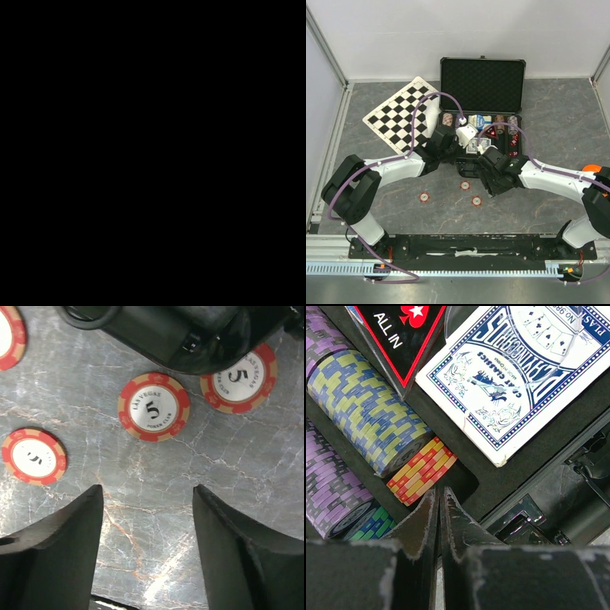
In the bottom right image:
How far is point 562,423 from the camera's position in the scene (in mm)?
140

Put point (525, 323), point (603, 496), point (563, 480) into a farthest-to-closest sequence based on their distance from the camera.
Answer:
point (563, 480) → point (603, 496) → point (525, 323)

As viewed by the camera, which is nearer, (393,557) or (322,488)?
(393,557)

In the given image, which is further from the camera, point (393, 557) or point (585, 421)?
point (585, 421)

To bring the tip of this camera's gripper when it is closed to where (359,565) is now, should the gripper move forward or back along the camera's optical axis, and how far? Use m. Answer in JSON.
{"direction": "back", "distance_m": 0.118}

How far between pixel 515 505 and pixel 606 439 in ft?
0.182

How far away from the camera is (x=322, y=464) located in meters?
0.150

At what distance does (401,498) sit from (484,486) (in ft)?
0.148

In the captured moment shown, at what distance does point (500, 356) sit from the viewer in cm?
13.6

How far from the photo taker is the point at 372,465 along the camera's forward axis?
0.145 meters

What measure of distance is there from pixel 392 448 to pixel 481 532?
0.070m

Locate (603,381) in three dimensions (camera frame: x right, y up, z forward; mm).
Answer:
(71, 37, 137)

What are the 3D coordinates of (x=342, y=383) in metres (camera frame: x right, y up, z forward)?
(-0.061, 0.039, 0.141)

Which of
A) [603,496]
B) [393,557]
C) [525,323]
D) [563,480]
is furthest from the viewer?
[563,480]

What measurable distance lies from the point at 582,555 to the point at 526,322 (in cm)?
12.7

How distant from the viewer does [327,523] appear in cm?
14.3

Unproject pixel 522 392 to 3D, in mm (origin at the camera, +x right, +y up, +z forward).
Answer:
(31, 32, 136)

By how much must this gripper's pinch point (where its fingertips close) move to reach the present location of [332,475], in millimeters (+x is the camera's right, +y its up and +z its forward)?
(-60, 10, 1)

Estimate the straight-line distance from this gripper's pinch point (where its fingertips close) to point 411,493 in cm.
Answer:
1.5

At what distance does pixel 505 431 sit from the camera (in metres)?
0.138

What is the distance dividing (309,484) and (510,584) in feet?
0.471

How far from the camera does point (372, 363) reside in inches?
5.96

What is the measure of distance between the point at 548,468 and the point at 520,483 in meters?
0.016

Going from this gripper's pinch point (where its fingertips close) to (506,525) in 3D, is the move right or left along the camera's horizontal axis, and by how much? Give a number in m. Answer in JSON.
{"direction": "right", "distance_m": 0.036}

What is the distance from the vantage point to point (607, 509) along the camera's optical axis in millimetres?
167

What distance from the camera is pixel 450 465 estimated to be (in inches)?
5.68

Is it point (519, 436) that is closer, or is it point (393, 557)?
point (393, 557)
